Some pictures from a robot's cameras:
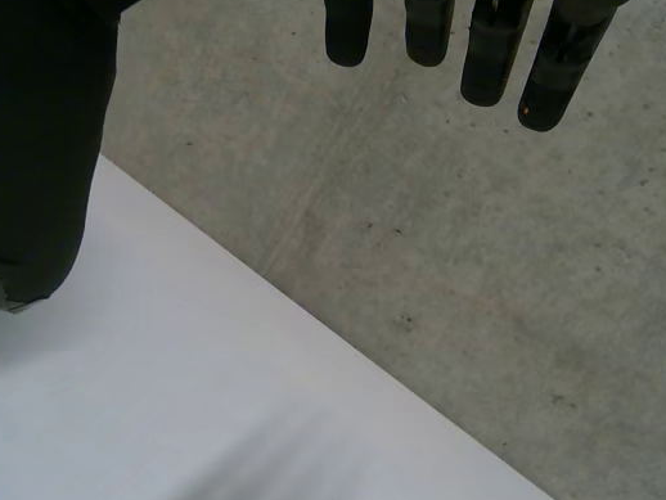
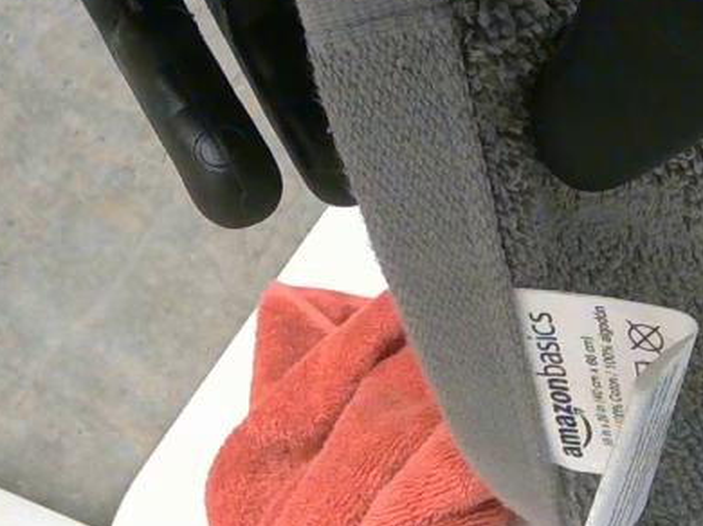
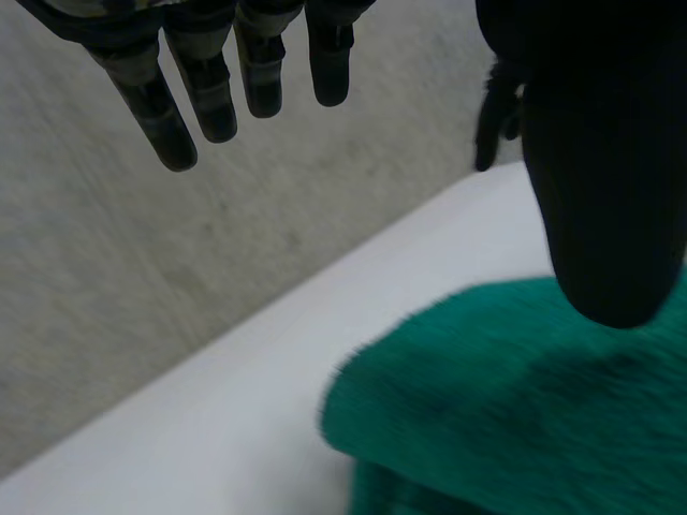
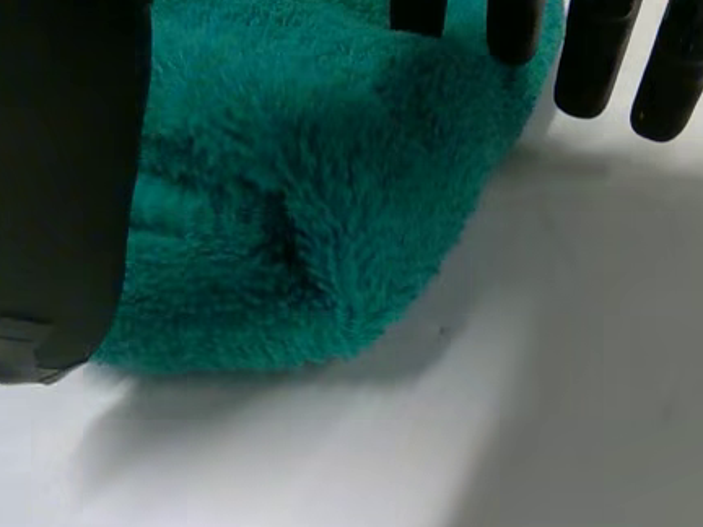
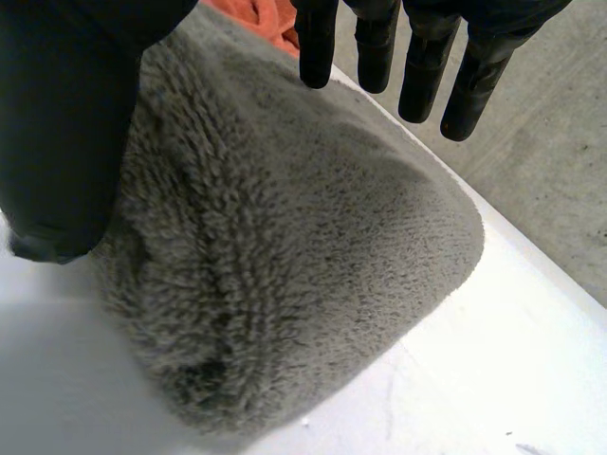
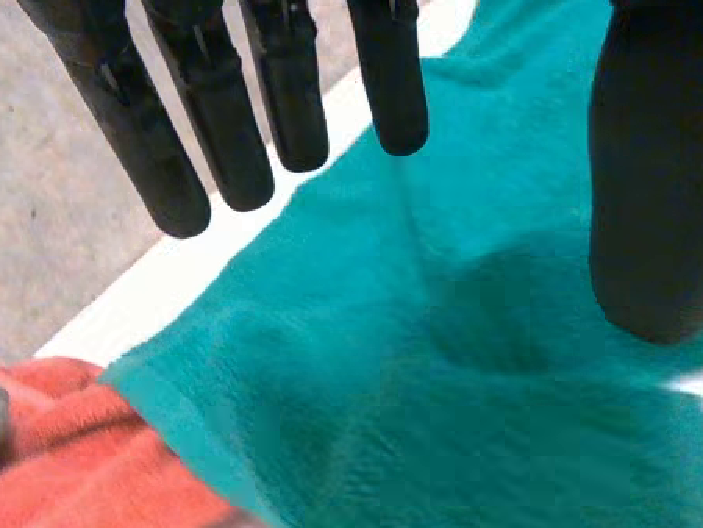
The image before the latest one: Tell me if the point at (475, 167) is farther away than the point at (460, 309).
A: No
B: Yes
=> B
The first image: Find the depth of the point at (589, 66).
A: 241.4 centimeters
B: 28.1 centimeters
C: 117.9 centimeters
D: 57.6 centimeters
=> D
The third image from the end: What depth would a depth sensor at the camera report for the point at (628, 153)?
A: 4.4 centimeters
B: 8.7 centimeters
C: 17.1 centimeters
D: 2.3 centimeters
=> C
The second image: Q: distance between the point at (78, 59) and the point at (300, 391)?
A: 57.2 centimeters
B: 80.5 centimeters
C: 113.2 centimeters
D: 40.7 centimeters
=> D
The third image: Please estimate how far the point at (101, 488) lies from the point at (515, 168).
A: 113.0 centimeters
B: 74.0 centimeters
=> B
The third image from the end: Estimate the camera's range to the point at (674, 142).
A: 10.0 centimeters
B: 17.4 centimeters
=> B
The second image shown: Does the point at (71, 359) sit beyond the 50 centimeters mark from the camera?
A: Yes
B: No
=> A
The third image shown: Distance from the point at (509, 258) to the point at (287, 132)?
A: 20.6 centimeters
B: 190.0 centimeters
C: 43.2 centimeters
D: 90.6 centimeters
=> C
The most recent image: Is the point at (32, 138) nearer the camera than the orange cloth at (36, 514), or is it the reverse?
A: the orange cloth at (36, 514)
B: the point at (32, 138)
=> A
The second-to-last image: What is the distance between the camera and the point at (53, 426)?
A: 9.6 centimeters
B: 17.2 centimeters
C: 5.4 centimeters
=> A
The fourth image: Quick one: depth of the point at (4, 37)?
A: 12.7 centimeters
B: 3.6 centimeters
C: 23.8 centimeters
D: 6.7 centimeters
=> D
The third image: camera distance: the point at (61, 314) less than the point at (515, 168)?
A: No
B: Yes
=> B
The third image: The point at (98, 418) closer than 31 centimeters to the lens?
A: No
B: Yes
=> A
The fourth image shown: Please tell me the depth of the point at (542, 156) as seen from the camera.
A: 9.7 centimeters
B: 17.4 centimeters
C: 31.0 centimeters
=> B
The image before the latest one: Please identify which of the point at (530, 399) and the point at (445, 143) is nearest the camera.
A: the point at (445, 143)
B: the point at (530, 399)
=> B
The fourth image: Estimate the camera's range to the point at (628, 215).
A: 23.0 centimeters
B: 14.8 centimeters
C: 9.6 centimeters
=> B
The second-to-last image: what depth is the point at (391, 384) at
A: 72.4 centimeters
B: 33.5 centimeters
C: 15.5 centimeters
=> C
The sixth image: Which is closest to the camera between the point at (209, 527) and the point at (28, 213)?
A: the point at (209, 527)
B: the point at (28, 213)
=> A
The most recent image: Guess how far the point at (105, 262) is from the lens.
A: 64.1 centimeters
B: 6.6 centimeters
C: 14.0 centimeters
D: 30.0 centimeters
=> A
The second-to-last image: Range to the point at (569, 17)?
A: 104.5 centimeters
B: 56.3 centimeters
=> B
